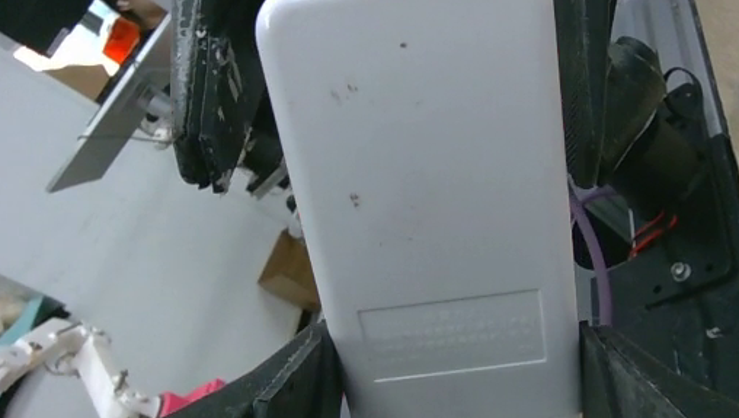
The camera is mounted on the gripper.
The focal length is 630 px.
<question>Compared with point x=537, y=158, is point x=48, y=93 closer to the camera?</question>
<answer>No.</answer>
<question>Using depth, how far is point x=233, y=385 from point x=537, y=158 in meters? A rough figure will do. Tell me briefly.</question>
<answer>Somewhere around 0.06 m.</answer>
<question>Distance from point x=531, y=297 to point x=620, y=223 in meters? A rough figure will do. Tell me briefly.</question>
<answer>Straight line: 0.39 m.</answer>
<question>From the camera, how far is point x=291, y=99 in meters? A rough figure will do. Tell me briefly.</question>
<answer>0.12 m from the camera.</answer>
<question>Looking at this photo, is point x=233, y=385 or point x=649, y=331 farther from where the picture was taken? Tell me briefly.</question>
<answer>Point x=649, y=331 is more distant.</answer>
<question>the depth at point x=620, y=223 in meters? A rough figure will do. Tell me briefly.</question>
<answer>0.48 m from the camera.</answer>
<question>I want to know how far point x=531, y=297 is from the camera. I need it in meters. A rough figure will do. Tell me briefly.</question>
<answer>Close to 0.12 m.</answer>
